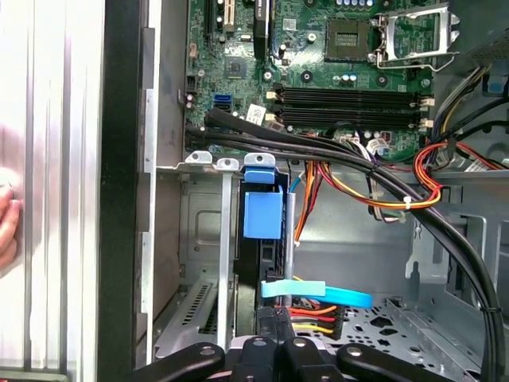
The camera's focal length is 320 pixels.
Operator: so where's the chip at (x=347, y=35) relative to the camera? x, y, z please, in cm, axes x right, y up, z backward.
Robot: (9.2, 15.9, -31.1)
